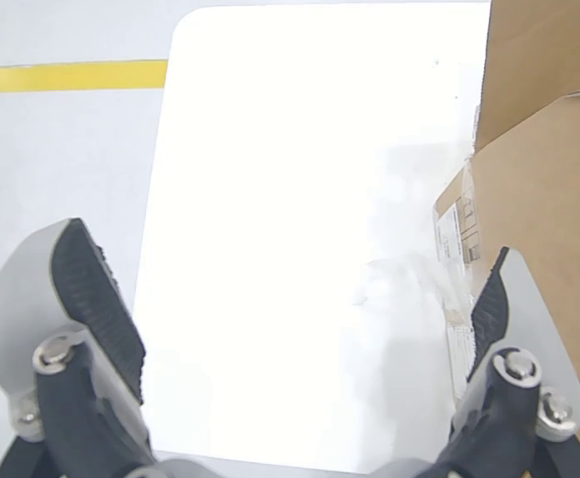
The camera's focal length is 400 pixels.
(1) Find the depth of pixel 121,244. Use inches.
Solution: About 45.6in.
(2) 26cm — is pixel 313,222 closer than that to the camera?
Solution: no
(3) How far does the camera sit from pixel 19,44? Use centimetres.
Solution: Roughly 132.2cm from the viewpoint.
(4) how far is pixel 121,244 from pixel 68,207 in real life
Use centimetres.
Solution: I'd say 21.5cm.
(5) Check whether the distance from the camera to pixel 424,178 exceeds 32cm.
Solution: yes
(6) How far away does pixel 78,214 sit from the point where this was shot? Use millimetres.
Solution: About 1189mm.
